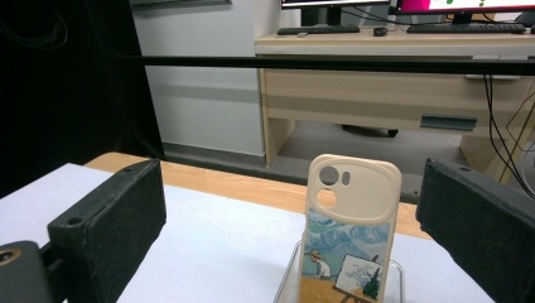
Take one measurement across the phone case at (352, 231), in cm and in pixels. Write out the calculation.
Real size ≈ 7.8 cm
Endpoints: (305, 227), (393, 236)
Size in pixels = √((393 - 305)² + (236 - 227)²) = 88 px
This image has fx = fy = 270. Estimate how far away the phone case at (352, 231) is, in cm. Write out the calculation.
Distance = focal length · real size / size in pixels = 270 · 7.8 / 88 = 23.9 cm
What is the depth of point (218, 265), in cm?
34.7
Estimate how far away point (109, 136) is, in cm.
160.0
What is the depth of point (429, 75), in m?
1.175
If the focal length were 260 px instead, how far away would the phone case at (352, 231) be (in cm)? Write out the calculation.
Distance = focal length · real size / size in pixels = 260 · 7.8 / 88 = 23.0 cm
